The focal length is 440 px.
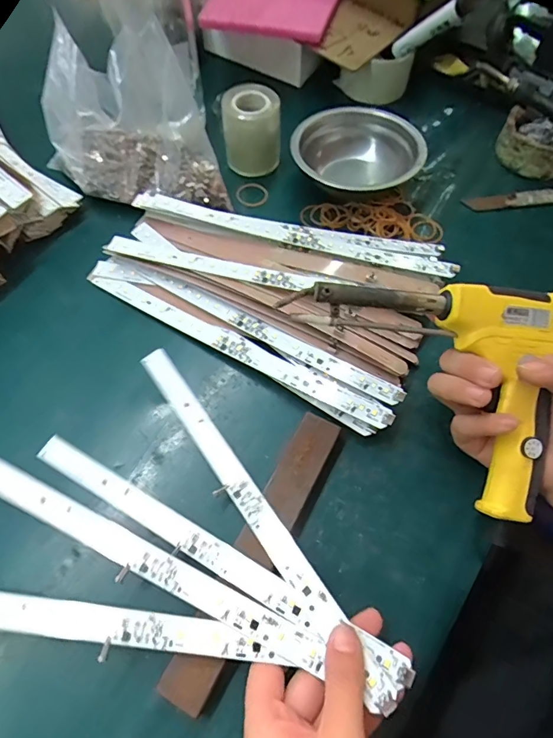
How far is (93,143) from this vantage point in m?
0.453

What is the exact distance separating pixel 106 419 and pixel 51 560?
4.09 inches

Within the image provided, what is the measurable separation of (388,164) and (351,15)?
0.231 meters

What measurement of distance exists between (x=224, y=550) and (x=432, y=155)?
53.4 centimetres

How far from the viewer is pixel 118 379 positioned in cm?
36.4

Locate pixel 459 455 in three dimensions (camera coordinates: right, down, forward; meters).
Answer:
(0.137, 0.064, 0.330)

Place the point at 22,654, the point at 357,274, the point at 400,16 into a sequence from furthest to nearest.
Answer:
the point at 400,16
the point at 357,274
the point at 22,654

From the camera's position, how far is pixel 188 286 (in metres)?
0.397

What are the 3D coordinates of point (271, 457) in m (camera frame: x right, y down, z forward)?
(-0.004, 0.065, 0.326)

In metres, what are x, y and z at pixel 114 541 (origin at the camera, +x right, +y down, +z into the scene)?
(-0.104, 0.110, 0.283)

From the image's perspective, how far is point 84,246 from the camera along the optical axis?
16.86 inches

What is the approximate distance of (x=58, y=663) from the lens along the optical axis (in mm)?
273

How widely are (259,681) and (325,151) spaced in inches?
18.63

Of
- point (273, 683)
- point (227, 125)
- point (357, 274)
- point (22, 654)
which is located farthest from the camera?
point (227, 125)

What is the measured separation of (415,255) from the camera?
412 mm

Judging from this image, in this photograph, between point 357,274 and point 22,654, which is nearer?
point 22,654

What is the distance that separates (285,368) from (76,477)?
6.93 inches

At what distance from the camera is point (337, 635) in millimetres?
242

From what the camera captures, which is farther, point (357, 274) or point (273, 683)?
point (357, 274)

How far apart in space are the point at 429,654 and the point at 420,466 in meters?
0.118

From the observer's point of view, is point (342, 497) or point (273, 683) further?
point (342, 497)

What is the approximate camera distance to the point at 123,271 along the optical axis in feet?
1.342

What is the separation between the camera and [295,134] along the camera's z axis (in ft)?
1.502
